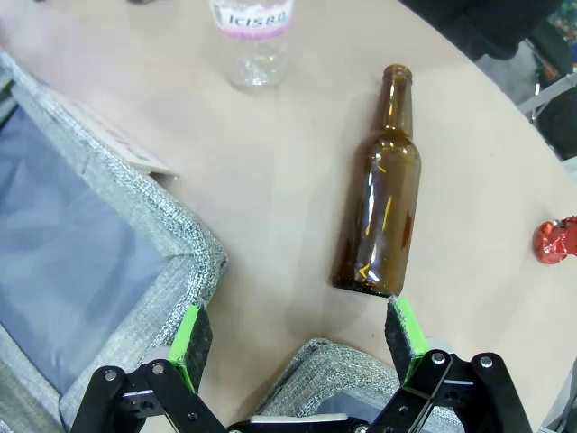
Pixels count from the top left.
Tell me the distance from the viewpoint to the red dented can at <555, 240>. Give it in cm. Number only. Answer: 27
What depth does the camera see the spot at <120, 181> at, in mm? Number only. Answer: 155
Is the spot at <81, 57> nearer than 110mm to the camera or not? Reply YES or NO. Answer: NO
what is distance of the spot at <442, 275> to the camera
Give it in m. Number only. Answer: 0.28
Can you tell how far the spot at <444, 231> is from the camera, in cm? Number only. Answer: 28
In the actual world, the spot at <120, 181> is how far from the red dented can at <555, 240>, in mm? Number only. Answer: 400
